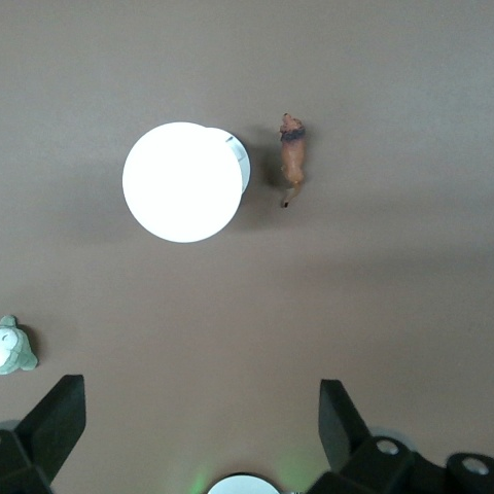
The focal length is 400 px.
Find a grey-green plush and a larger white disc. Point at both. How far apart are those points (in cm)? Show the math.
Grey-green plush: at (0, 350), depth ≈ 61.9 cm
Larger white disc: at (181, 182), depth ≈ 38.7 cm
Gap in the image plane ≈ 38.2 cm
Depth gap = 61.9 − 38.7 = 23.2 cm
Total distance = √(gap in the image plane² + depth gap²) = √(38.2² + 23.2²) = 44.7 cm
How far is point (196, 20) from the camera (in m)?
0.561
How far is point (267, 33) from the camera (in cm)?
56.0
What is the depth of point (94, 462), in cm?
72.8
